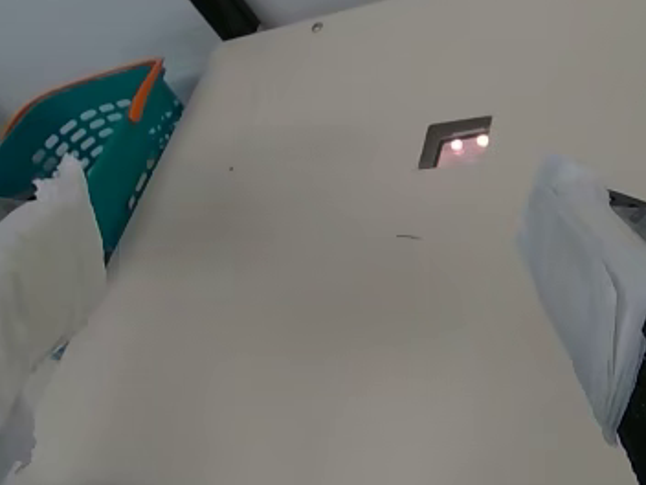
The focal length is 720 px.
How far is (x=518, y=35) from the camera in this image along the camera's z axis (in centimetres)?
65.6

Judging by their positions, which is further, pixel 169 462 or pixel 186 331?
pixel 186 331

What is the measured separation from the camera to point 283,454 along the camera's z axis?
0.546 m

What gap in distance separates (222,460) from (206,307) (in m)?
0.155

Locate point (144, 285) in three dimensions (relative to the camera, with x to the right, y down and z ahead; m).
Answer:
(-0.182, 0.043, 0.746)

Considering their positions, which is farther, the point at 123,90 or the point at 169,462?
the point at 123,90

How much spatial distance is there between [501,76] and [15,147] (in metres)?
0.677

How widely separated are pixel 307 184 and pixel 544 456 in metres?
0.350

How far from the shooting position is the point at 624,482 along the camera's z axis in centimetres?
41.2

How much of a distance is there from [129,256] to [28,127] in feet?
1.121

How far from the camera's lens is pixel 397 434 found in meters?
0.505

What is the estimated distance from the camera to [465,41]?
0.690 meters

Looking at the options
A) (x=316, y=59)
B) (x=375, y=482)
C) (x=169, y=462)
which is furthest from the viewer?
(x=316, y=59)

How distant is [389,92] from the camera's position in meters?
0.709

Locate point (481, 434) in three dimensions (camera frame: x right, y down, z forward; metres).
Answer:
(0.104, 0.125, 0.473)

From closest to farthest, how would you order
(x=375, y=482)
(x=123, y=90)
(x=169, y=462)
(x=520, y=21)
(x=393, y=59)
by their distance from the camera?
1. (x=375, y=482)
2. (x=169, y=462)
3. (x=520, y=21)
4. (x=393, y=59)
5. (x=123, y=90)

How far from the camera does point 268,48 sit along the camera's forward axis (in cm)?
86.6

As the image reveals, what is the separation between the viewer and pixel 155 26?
1.007 m

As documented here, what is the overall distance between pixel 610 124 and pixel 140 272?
0.481 metres

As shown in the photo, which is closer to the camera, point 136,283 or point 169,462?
point 169,462

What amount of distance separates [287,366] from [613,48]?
379mm

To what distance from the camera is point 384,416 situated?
1.702 ft

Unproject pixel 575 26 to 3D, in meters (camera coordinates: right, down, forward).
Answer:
(0.225, -0.192, 0.624)
